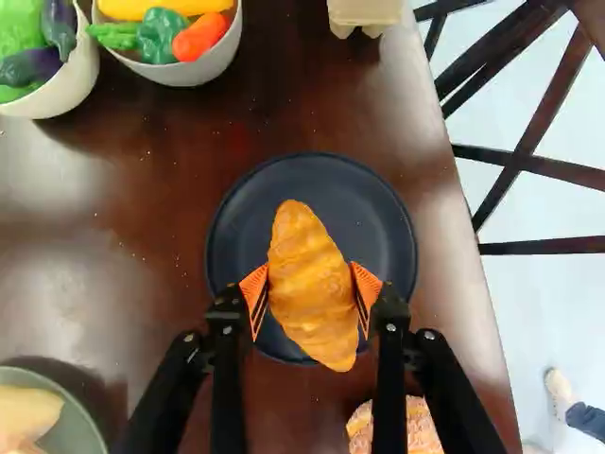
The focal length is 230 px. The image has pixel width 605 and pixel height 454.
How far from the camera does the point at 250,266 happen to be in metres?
0.28

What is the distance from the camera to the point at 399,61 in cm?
32.1

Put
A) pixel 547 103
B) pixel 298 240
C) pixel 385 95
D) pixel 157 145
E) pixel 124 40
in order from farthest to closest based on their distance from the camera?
pixel 547 103 → pixel 385 95 → pixel 157 145 → pixel 124 40 → pixel 298 240

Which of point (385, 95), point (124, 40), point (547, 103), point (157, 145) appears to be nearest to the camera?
point (124, 40)

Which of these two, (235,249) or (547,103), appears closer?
(235,249)

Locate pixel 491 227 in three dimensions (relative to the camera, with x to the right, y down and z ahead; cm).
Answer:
(85.5, -4.1, 106.0)

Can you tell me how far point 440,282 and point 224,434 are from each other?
0.30 meters

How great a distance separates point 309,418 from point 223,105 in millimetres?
414

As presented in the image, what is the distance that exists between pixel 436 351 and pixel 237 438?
0.09m

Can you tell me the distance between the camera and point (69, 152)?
0.916 ft

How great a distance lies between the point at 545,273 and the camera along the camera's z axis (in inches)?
41.70

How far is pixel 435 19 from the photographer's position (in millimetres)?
458

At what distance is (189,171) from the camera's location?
0.29m

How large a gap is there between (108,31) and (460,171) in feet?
4.12

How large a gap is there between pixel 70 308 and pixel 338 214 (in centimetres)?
34.9

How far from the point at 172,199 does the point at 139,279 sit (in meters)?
0.11

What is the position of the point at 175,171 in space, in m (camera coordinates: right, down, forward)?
(-0.174, -0.083, 0.287)

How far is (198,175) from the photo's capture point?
11.38 inches

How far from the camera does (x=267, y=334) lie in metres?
0.27

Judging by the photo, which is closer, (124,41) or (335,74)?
(124,41)

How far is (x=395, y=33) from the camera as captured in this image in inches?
12.78

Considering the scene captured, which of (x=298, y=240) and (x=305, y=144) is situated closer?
(x=298, y=240)

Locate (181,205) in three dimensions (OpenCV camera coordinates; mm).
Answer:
(-164, -38, 284)
